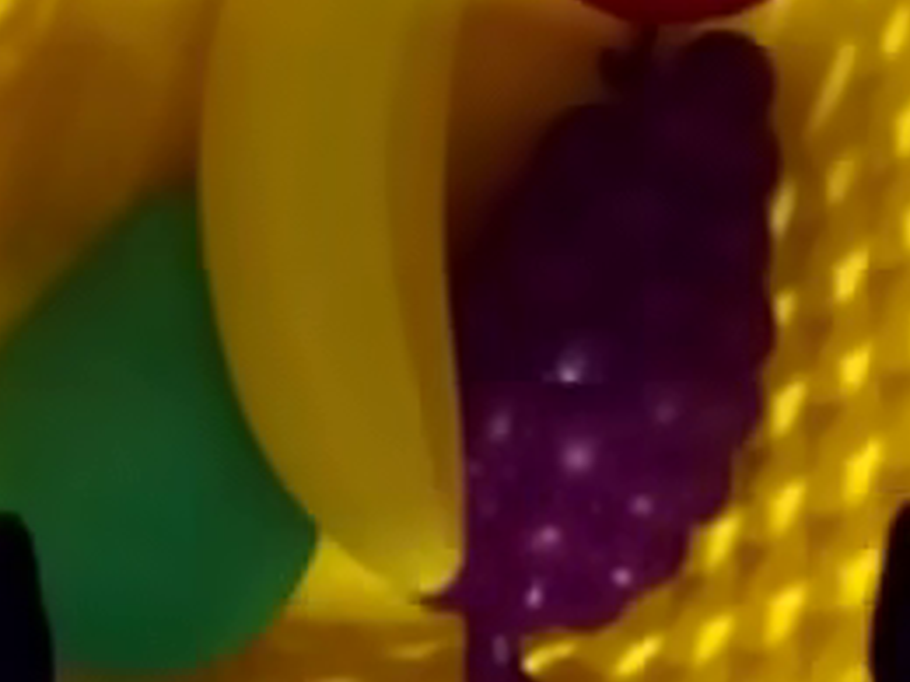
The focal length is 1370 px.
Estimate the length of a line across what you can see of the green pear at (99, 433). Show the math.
Real span ≈ 6.6 cm
Edge pixels: (47, 293), (189, 669)
Span in the image = √((189 − 47)² + (669 − 293)²) = 402 px
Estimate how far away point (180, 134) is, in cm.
22.7
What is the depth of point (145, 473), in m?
0.200
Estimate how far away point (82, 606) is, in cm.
20.1
